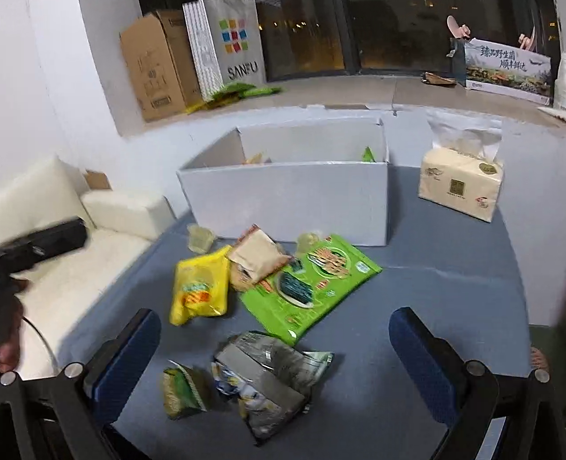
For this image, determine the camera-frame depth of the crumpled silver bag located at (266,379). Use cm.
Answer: That's 18.7 cm.
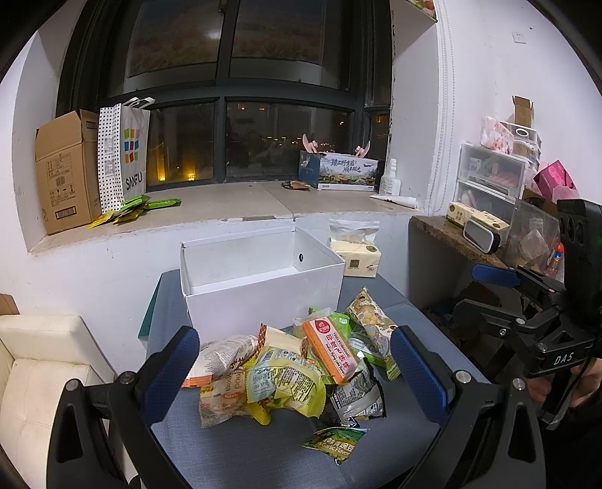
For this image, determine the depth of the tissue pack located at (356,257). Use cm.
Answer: That's 56.5 cm.
